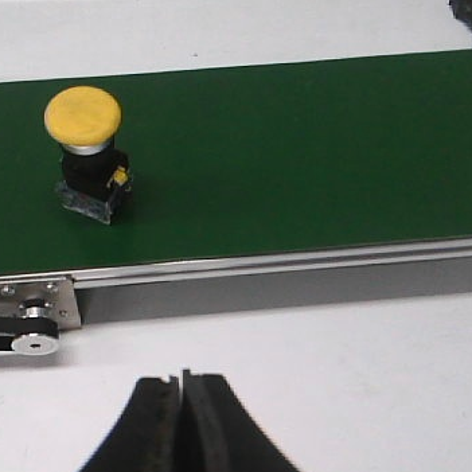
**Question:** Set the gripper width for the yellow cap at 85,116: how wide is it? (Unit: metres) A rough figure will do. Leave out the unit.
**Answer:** 0.04

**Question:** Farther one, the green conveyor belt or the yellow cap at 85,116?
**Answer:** green conveyor belt

